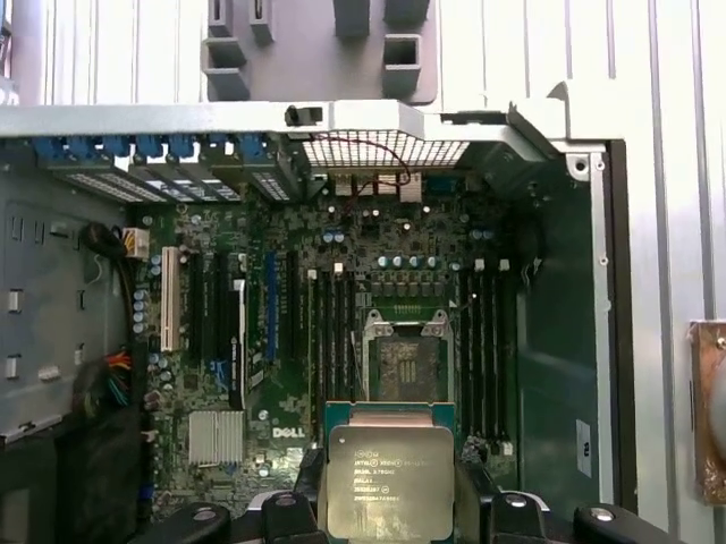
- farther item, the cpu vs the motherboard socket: The motherboard socket
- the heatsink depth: 364 millimetres
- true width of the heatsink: 44 millimetres
